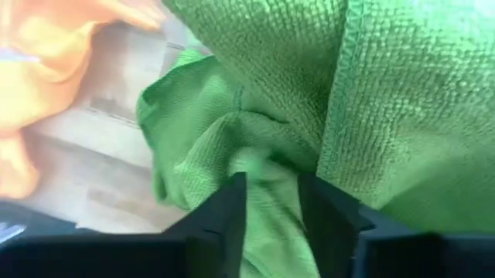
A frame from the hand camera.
how much do we shift the wrist sideways to center the fingers on the orange towel at column 54, row 25
In millimeters, please. No need to be exact.
left 197

How far is the green towel at column 341, row 89 displaced sideways from the gripper fingers? In millimeters, please. No need to be exact.
right 18

How far ahead of your fingertips is the orange towel at column 54, row 25, counting only the way the gripper faces? In millimeters, please. No need to be exact. Number only.
160

Depth estimate for the green towel at column 341, row 89, please. In millimeters, please. No need to be exact. Number only.
80

